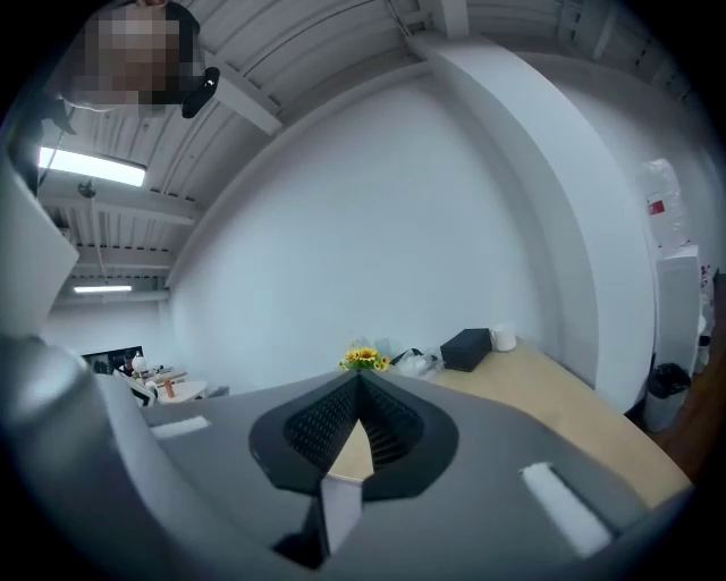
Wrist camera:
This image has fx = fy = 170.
Check whether the distance from the camera to the surface at [520, 266] exceeds 310mm. yes
Depth reading at the surface at [361, 166]? No need to be exact. approximately 972mm
Could you estimate how far the surface at [357, 195] is from the camera? No need to be exact. approximately 980mm
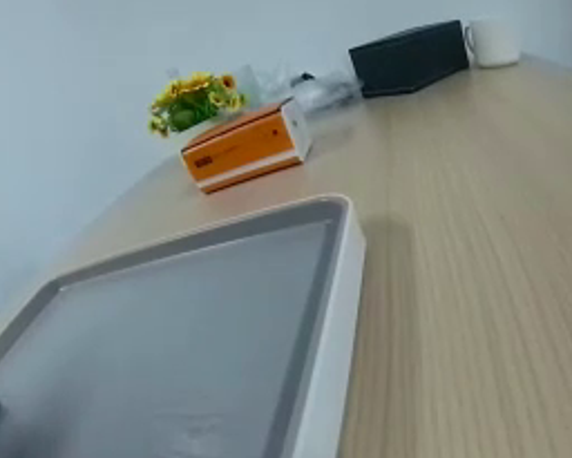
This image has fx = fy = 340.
Check whether the distance from the camera to the surface at [61, 456] exceeds 280mm. no
Depth reading at the surface at [141, 204]? No need to be exact. approximately 644mm
Could you estimate how far the surface at [336, 296] is from the camera? No need to be exact. approximately 148mm
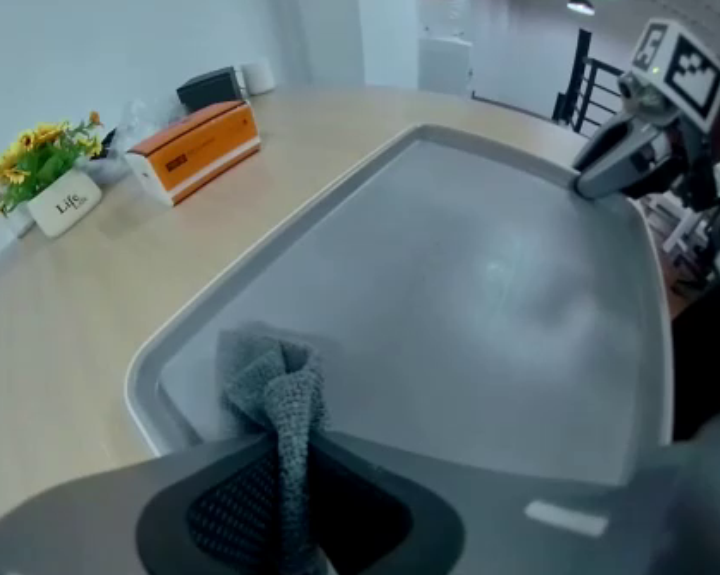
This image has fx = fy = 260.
Check whether the distance from the camera to the surface at [255, 445] exceeds 200mm. no
Depth reading at the surface at [351, 199]? No need to be exact. approximately 216mm
Could you estimate how far the surface at [418, 194] is from the camera? No need to be exact. approximately 224mm
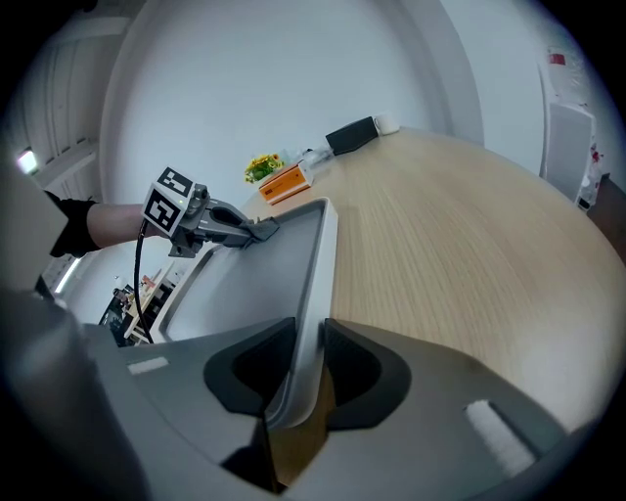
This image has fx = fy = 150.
Check whether the distance from the camera to the surface at [189, 281] exceeds 230mm. yes
Depth reading at the surface at [295, 236]? No need to be exact. approximately 216mm
Could you estimate how far the surface at [258, 265] is from the camera? No need to be exact. approximately 195mm
